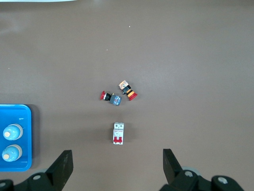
tool tip to the circuit breaker near (118, 133): 399 millimeters
